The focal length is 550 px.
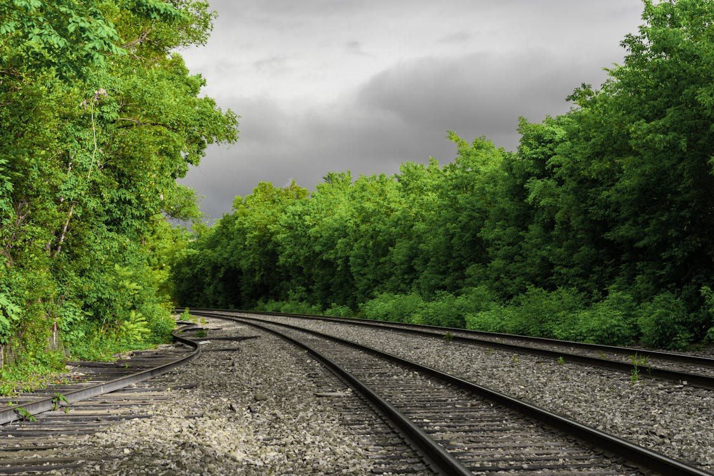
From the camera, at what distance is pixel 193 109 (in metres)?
16.6

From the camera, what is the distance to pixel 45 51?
10.4 meters

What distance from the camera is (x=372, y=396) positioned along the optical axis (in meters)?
8.09

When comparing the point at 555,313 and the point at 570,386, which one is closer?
the point at 570,386

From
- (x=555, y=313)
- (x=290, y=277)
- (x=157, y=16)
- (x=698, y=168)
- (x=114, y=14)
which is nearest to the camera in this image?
(x=157, y=16)

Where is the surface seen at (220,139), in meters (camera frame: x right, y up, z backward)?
(-4.62, 3.34, -18.77)

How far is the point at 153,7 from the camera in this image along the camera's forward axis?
898cm

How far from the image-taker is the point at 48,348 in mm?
11703

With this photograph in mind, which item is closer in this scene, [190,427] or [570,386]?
[190,427]

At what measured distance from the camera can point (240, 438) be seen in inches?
247

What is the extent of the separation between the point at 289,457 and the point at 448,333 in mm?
12899

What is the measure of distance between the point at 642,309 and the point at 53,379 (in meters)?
15.3

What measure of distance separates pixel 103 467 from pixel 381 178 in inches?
1883

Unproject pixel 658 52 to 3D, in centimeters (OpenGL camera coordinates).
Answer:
(907, 558, -1669)

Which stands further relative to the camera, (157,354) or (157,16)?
(157,354)

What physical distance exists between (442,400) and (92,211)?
9018 mm

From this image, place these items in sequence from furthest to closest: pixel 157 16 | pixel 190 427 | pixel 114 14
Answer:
1. pixel 114 14
2. pixel 157 16
3. pixel 190 427

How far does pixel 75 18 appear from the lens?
701 cm

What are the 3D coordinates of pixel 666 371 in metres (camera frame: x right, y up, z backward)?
(5.33, -2.30, -9.55)

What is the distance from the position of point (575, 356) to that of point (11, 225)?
1153 cm

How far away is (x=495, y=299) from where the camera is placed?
26.6 meters

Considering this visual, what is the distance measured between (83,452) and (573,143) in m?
21.3

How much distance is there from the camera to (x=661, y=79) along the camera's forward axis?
16.5 metres
